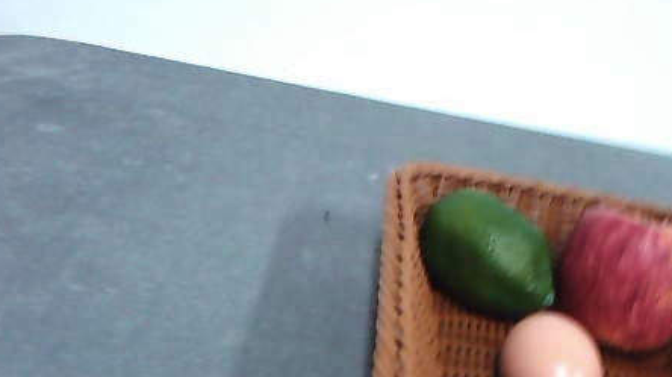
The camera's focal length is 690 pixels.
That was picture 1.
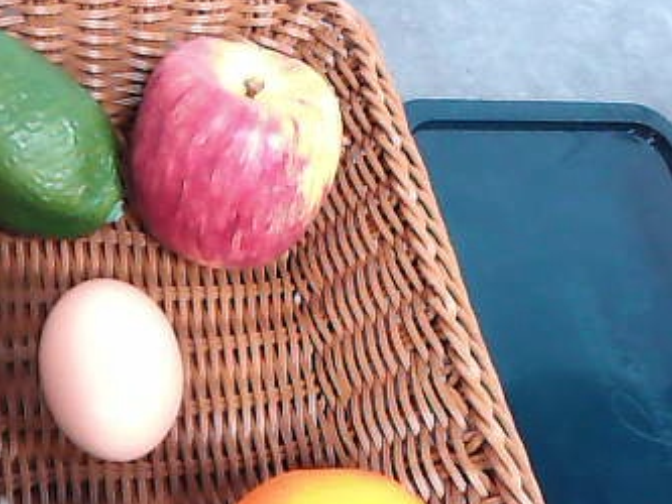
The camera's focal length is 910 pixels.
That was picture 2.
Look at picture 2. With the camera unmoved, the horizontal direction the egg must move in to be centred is right.
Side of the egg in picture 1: right.
